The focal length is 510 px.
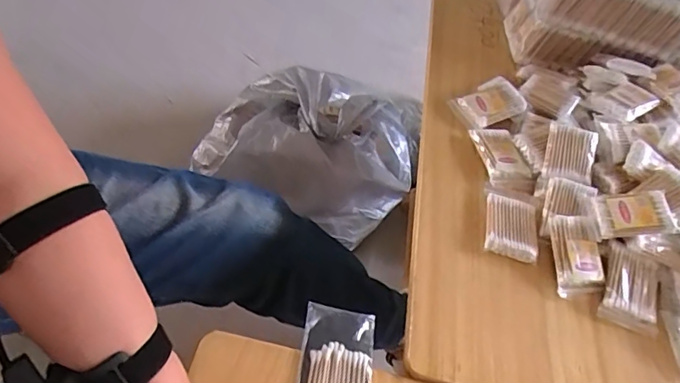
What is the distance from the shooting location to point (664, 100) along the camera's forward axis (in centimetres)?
72.0

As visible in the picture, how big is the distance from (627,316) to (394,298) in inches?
14.88

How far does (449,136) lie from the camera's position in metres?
0.678

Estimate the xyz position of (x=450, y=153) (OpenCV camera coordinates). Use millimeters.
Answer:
(143, -49, 666)

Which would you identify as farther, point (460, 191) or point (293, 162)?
point (293, 162)

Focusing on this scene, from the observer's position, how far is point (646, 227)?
1.802ft

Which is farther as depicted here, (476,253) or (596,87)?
(596,87)

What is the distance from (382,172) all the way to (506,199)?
0.531 m

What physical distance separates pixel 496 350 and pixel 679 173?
1.082ft

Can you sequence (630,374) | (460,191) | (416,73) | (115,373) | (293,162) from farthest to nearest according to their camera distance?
(416,73) > (293,162) > (460,191) > (630,374) > (115,373)

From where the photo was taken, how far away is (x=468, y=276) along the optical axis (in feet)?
1.763

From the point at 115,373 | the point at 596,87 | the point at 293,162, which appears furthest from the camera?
the point at 293,162

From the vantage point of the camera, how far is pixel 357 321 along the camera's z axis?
485 mm

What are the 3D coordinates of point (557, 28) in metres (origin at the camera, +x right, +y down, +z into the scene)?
(0.322, -0.242, 0.760)

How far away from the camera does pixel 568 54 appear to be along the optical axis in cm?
79.6

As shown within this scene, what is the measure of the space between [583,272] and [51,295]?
1.625ft

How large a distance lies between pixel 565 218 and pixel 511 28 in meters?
0.414

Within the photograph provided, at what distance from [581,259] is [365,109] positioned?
573 mm

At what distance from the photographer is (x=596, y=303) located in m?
0.544

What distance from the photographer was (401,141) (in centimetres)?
123.0

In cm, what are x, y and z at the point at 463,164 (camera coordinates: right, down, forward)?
(15.7, -3.4, 65.1)

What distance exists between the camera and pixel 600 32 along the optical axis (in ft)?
2.473

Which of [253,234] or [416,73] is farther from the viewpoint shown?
[416,73]
